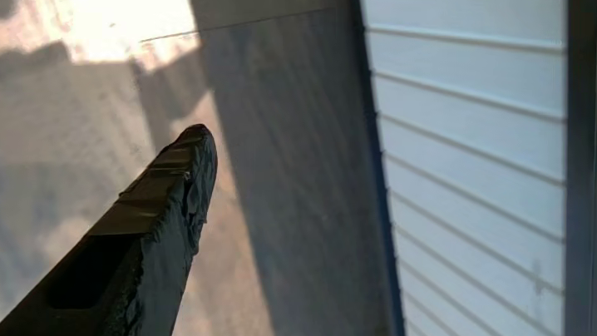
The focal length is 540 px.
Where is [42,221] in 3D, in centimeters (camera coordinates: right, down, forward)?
(-15.0, 3.2, 33.9)

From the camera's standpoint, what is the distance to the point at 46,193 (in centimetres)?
33.6

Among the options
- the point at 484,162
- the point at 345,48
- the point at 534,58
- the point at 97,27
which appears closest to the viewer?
the point at 534,58

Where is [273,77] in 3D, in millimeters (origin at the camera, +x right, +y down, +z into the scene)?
(-16, -60, 365)

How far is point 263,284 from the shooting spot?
403 mm

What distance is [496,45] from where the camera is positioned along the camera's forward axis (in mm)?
156

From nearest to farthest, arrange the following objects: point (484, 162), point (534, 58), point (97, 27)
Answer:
point (534, 58), point (484, 162), point (97, 27)

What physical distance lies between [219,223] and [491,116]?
9.71 inches

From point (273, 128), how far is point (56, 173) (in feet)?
0.44

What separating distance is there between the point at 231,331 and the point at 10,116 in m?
0.20

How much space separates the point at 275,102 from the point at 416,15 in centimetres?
18.9

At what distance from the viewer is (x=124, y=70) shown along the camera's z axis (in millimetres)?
333

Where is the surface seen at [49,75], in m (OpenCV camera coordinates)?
(-0.137, -0.052, 0.320)

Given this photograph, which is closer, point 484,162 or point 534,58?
point 534,58

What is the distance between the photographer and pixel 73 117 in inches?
13.01

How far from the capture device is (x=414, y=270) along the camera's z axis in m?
0.25

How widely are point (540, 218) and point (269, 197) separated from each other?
0.25 meters

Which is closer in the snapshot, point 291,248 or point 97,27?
point 97,27

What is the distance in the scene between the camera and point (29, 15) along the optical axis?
0.31m

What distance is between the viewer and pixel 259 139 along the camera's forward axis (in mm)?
373

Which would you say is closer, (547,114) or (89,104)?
(547,114)

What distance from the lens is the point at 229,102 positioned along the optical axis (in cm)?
36.0

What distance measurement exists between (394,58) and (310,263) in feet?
0.76
